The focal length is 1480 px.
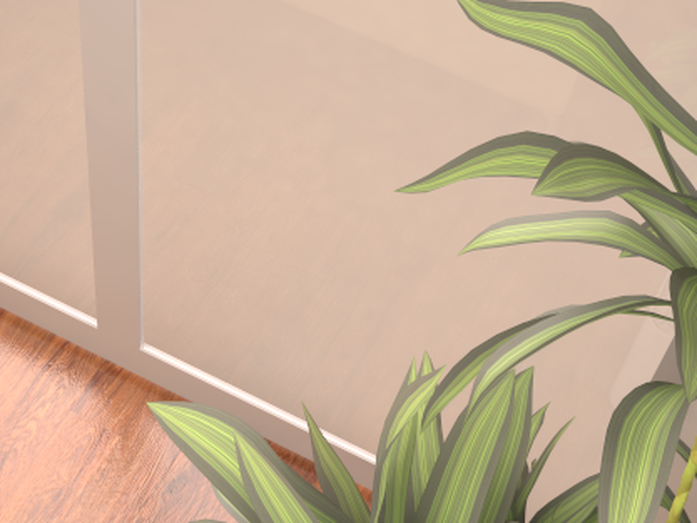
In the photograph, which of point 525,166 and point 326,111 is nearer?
point 525,166

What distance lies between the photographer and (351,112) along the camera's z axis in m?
2.19

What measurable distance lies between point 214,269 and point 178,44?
517 millimetres

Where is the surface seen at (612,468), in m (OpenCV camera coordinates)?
(0.22, 0.18, 1.26)

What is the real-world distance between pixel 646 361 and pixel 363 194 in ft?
1.65

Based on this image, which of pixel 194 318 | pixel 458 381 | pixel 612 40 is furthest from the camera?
pixel 194 318

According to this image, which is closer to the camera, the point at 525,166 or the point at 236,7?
the point at 525,166

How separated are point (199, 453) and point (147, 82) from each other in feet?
3.64

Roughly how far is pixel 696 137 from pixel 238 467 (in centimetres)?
50

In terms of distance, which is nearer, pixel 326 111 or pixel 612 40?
pixel 612 40

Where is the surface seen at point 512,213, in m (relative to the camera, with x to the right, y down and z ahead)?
(0.24, -0.07, 2.18)

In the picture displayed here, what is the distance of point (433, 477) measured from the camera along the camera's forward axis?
4.67ft

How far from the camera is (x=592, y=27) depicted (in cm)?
123

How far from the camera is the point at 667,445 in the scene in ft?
4.18

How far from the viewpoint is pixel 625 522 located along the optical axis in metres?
1.24

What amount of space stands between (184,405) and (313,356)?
1340 mm

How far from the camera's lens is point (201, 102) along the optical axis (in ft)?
7.64

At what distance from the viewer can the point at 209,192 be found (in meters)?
2.49

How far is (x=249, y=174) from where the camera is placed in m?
2.40

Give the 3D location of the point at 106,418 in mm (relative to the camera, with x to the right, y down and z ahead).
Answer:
(-498, 322, 2995)

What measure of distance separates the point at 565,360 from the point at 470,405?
1.07m

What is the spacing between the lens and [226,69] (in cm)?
225

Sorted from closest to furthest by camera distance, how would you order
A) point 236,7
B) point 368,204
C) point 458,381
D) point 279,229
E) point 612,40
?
point 612,40 → point 458,381 → point 236,7 → point 368,204 → point 279,229
